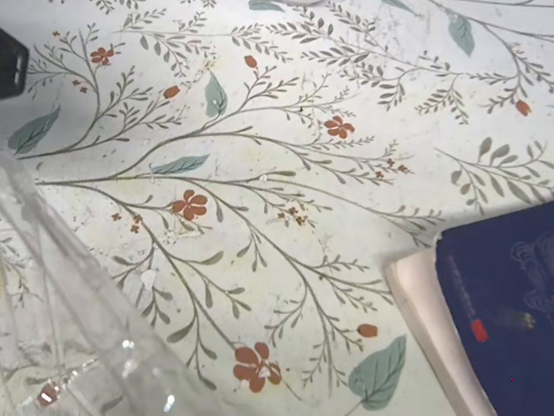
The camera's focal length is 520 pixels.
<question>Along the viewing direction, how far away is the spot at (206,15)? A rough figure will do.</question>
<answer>314 millimeters</answer>
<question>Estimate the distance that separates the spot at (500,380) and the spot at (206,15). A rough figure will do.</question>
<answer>240 millimeters</answer>
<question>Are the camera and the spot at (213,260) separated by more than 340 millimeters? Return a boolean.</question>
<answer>False</answer>
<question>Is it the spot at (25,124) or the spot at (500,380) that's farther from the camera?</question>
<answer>The spot at (25,124)</answer>
